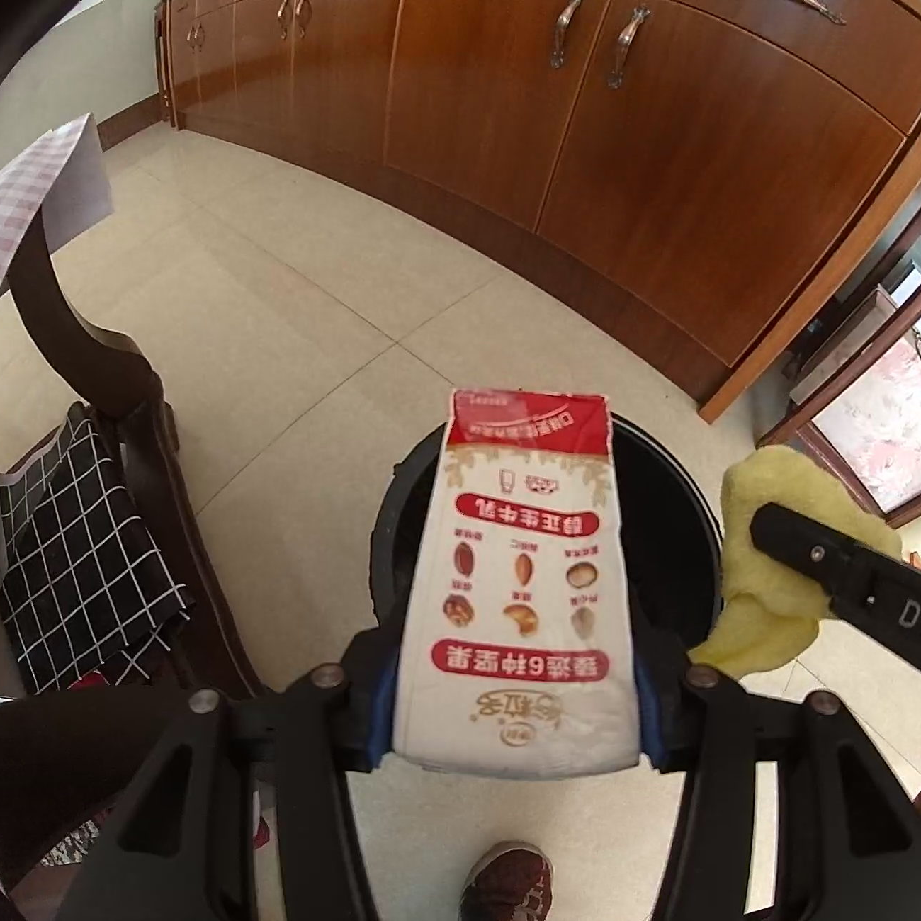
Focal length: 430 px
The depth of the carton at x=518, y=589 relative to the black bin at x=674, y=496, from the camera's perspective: closer.
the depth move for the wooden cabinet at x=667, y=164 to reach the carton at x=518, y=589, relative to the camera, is closer
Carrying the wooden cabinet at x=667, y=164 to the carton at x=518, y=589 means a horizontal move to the left in the frame.
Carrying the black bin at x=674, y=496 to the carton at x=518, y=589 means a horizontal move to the left in the frame.
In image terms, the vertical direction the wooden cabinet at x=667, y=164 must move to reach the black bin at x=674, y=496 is down.
